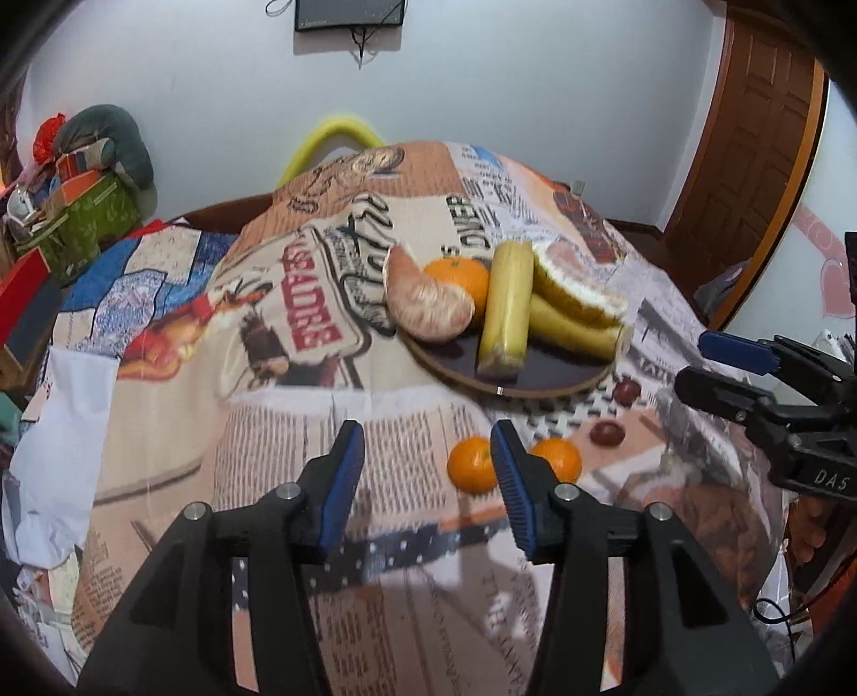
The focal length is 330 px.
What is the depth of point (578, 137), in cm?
133.9
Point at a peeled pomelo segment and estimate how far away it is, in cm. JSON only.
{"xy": [425, 308], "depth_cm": 23.6}
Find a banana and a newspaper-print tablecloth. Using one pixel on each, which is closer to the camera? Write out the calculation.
Banana: pixel (506, 308), depth ≈ 22.6 cm
Newspaper-print tablecloth: pixel (160, 428), depth ≈ 19.3 cm
Depths: 19.3 < 22.6
Answer: newspaper-print tablecloth
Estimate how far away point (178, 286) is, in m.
0.573
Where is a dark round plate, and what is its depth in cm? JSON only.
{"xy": [557, 377], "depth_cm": 23.9}
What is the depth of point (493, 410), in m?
0.229
